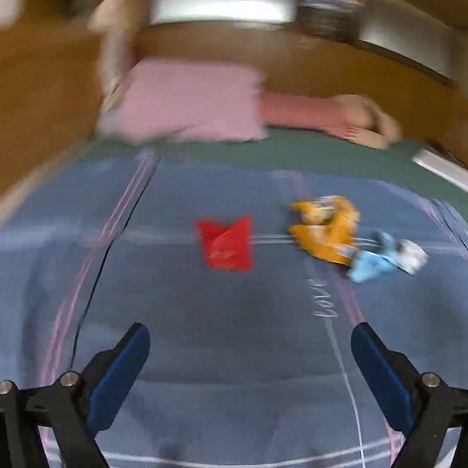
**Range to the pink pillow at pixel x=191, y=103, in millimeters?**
about 723 millimeters

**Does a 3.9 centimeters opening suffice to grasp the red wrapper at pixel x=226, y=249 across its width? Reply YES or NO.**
NO

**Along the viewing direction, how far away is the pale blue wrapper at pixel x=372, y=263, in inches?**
about 13.2 inches

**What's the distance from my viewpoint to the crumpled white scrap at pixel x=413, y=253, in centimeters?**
about 34.7 centimeters

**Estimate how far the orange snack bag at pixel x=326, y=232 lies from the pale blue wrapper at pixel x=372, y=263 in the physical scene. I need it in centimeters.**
about 8.0 centimeters

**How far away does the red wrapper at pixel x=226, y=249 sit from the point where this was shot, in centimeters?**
about 32.4 centimeters

